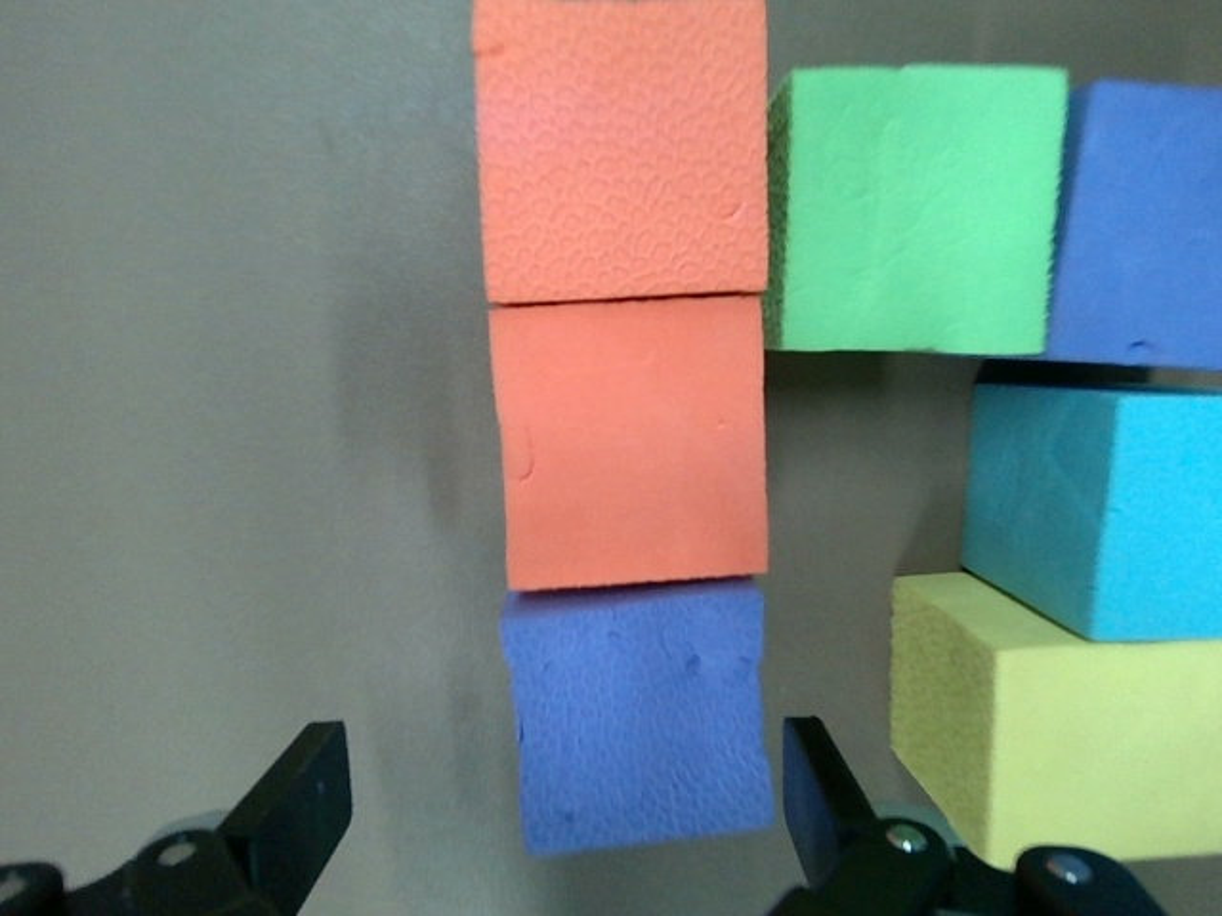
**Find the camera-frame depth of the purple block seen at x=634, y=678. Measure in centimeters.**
16.6 centimeters

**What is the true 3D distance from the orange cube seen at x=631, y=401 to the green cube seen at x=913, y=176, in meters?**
0.076 meters

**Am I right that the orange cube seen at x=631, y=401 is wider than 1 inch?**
yep

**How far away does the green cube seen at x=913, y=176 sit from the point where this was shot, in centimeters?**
15.5 centimeters

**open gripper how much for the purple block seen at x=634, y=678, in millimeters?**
55 millimeters

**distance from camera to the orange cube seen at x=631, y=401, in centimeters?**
15.8 centimeters

